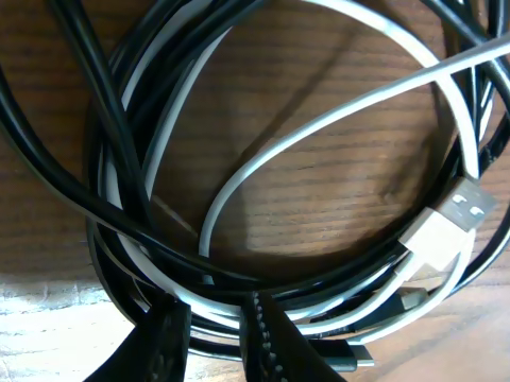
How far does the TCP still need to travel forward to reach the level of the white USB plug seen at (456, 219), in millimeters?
14

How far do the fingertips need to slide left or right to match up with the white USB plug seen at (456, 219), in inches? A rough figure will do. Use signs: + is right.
3

